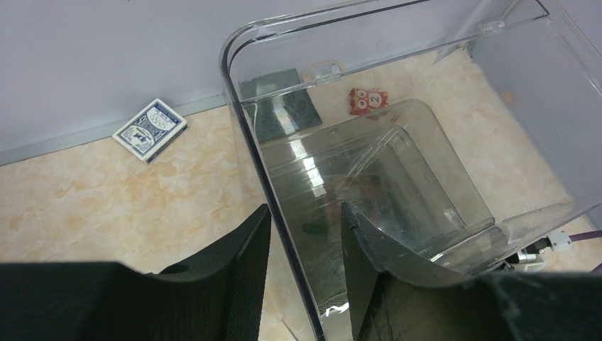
Measure how far the spot at pixel x=176, y=57 and the spot at pixel x=438, y=122 are from each other. Report lengths in m.
Answer: Roughly 0.457 meters.
What depth does the camera see the spot at pixel x=438, y=122 at? Report lengths in m.
Answer: Roughly 0.567 meters.
what depth is the spot at pixel x=576, y=275 at
Report lengths in m.
Answer: Roughly 0.033 meters.
Figure out whether the spot at pixel x=456, y=293 or the spot at pixel x=152, y=212 is nearer the camera.
Answer: The spot at pixel x=456, y=293.
Quick check: how far is the spot at pixel x=559, y=89 from the spot at pixel x=576, y=275? Report lengths in m.
Answer: Roughly 0.722 meters.
Measure how far the spot at pixel x=152, y=212 and the spot at pixel x=456, y=293 are from each other. Report lengths in m.
Answer: Roughly 0.470 meters.
